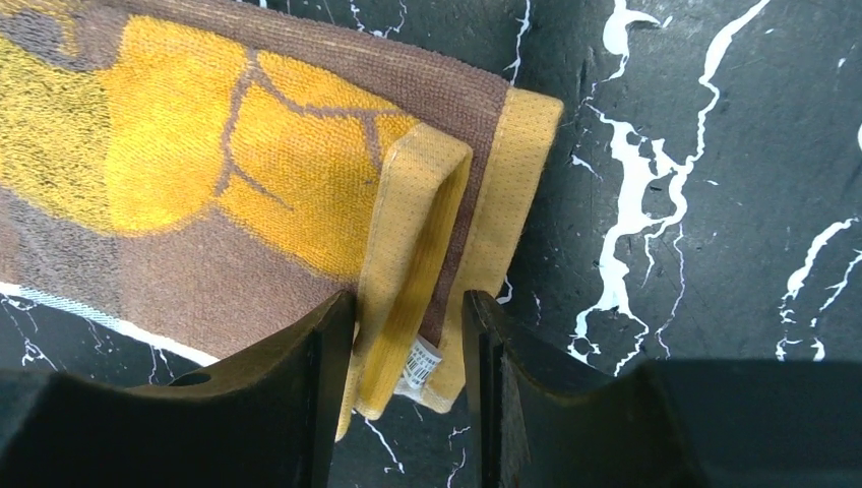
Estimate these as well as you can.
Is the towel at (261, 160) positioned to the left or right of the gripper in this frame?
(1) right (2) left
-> (2) left
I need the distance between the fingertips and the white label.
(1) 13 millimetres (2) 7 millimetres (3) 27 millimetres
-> (3) 27 millimetres
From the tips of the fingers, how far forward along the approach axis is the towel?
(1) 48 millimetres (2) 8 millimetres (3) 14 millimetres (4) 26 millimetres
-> (4) 26 millimetres
